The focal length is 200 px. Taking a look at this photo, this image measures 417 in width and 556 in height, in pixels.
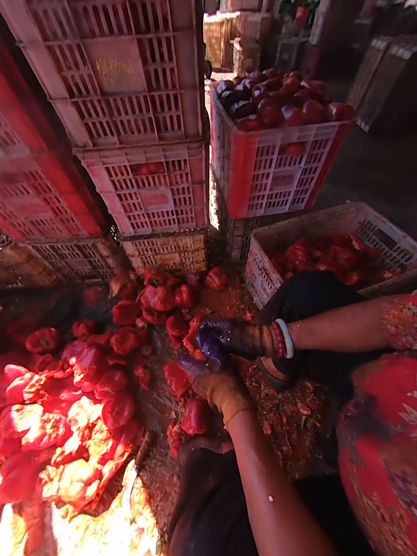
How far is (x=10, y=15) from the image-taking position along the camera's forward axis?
12.91 inches

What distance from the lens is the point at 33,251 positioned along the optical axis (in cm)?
77.0

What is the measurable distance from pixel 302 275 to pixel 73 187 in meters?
0.69

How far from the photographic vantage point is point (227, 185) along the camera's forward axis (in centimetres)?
78.2

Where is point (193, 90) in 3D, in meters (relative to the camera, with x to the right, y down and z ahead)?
(-0.032, -0.398, 0.420)

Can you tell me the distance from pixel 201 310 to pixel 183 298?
9.9 cm

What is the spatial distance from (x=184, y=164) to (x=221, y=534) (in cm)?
71.1

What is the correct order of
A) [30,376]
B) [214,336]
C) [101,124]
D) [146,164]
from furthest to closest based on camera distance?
[30,376], [146,164], [101,124], [214,336]

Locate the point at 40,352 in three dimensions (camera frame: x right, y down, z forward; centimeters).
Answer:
(-62.1, 27.3, 73.0)

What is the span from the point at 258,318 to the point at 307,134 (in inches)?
22.72

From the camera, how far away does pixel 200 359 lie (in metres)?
0.36

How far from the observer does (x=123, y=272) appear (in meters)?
0.92

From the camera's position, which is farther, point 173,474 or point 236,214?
point 236,214

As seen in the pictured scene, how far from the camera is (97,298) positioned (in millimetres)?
938

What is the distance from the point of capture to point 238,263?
1.02m

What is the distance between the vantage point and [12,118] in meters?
0.45

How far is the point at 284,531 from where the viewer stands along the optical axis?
0.688ft

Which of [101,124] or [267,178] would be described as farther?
[267,178]

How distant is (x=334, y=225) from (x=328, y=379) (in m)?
0.64

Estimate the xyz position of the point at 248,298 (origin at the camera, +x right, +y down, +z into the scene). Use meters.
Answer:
(0.185, 0.094, 0.909)

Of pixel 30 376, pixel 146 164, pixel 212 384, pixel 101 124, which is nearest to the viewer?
pixel 212 384

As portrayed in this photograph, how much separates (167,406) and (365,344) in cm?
63.1
